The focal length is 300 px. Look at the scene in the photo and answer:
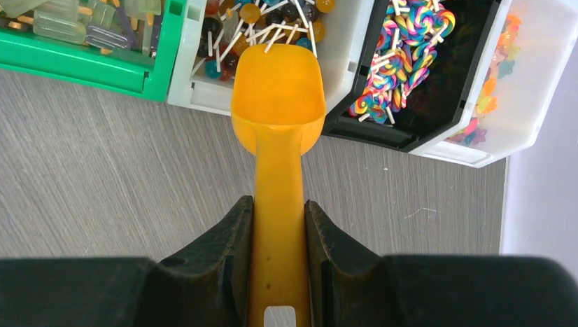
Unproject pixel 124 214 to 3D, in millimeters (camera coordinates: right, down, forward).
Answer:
(-141, 44, 257)

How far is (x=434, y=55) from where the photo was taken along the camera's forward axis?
0.923 feet

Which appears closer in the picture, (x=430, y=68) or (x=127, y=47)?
(x=127, y=47)

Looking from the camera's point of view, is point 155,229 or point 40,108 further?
point 155,229

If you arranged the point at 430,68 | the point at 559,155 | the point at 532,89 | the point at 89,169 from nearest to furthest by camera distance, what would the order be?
the point at 89,169
the point at 430,68
the point at 532,89
the point at 559,155

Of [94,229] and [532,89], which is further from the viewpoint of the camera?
[532,89]

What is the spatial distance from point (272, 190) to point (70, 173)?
19.5cm

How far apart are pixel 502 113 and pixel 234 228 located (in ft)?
1.21

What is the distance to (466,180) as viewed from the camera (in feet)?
1.37

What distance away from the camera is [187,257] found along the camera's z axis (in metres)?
0.07

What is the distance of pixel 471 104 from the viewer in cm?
27.1

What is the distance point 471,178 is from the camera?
16.57 inches

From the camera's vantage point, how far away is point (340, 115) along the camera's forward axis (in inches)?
10.44

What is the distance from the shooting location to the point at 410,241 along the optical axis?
406 mm

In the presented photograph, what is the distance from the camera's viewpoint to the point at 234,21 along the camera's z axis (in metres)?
0.23

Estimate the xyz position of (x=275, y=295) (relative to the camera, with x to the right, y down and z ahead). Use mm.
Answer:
(-5, 46, 105)

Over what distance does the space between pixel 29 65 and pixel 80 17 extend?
0.145 feet

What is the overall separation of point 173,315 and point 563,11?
41.7 cm

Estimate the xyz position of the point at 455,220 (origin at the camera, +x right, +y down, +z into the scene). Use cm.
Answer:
(23.7, 8.1, 43.1)

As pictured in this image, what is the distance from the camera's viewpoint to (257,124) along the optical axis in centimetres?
15.6

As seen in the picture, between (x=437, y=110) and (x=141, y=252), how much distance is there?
30.5 cm

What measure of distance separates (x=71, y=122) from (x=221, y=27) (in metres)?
0.13

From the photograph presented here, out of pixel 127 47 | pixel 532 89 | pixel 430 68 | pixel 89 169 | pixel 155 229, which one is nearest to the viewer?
pixel 127 47
